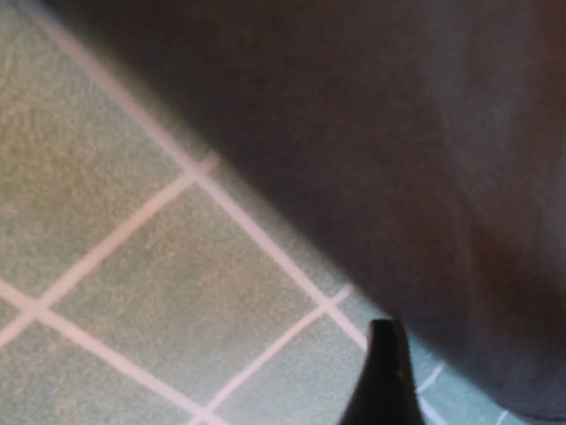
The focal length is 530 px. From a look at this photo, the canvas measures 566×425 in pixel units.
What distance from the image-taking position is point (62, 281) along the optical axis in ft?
0.349

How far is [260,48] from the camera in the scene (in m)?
0.102

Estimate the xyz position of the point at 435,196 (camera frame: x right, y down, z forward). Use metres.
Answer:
(0.038, -0.004, 0.130)

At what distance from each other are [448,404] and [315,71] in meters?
0.118

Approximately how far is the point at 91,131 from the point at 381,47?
0.192ft

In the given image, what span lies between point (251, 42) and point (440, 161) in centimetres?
5.4

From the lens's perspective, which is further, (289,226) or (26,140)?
(289,226)

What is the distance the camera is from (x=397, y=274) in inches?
5.37

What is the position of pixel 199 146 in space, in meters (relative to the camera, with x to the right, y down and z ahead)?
(-0.016, -0.013, 0.106)

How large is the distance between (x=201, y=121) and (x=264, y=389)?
2.79 inches

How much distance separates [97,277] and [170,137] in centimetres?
3.1

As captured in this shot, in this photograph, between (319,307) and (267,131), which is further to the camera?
(319,307)

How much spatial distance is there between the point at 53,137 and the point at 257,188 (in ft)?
0.128

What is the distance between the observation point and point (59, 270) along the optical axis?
0.105 meters

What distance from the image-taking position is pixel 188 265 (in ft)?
0.377

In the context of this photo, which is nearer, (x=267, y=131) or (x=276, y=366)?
(x=267, y=131)

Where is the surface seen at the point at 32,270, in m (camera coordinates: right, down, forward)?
(-0.046, 0.011, 0.104)

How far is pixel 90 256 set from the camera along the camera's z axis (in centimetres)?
10.7

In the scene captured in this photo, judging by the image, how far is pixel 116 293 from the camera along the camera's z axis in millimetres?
111

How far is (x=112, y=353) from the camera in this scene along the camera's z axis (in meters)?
0.116

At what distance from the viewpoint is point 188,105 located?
10.2cm
